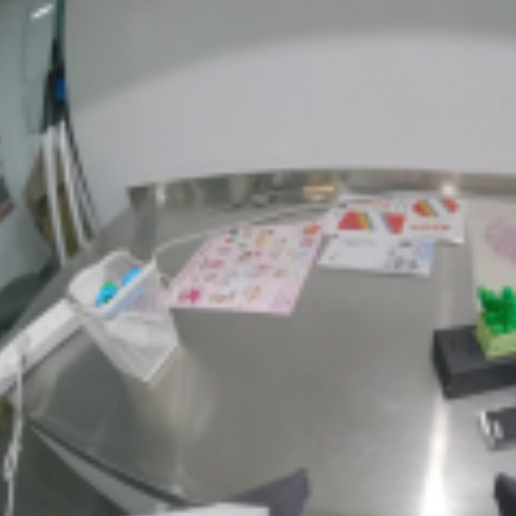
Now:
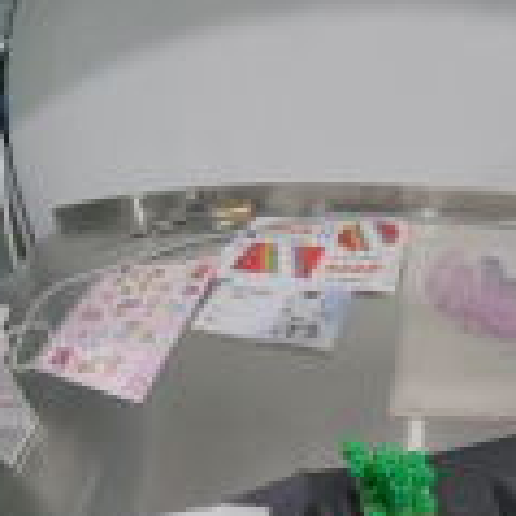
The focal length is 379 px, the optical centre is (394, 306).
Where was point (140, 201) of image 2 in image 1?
[228, 180]
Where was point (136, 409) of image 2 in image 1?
[286, 319]
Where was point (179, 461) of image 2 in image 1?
[336, 344]
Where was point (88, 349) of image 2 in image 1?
[222, 285]
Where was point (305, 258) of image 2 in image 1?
[393, 221]
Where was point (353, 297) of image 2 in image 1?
[436, 245]
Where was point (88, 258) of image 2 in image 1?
[186, 225]
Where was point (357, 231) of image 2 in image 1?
[426, 204]
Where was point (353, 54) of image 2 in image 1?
[421, 71]
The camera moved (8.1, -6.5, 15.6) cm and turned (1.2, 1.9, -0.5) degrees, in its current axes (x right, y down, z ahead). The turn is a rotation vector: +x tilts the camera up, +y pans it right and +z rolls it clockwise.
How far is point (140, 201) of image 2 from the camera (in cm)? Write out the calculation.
Same point in image 1: (228, 180)
Lens distortion: too large to triangulate
Estimated depth ≈ 53.9 cm
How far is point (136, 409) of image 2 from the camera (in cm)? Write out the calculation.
Same point in image 1: (286, 319)
Lens distortion: too large to triangulate
Estimated depth ≈ 25.3 cm
